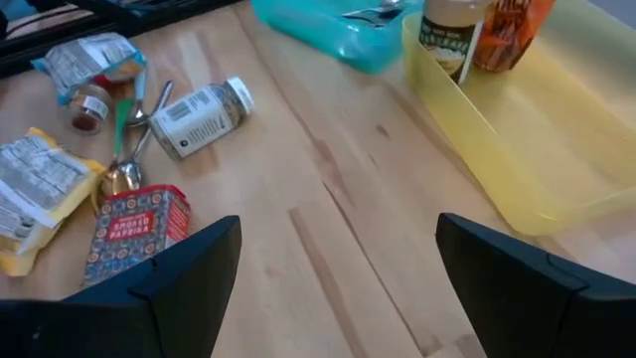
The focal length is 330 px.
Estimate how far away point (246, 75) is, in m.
0.427
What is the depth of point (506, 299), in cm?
8.0
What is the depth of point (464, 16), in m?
0.285
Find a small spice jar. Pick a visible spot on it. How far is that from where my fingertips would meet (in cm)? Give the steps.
Where the fingertips would meet: at (348, 232), depth ~ 10.9 cm
Small spice jar: at (91, 102), depth ~ 37.1 cm
Ahead = object depth - fingertip depth = 37.1 - 10.9 = 26.2 cm
Right of the fingertips ~ -27.1 cm
Down from the fingertips ~ -10.4 cm
Distance = sqrt(ahead**2 + right**2 + down**2) = sqrt(26.2**2 + (-27.1)**2 + (-10.4)**2) = 39.1 cm
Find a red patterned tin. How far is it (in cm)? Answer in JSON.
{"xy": [144, 214], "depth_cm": 26.5}
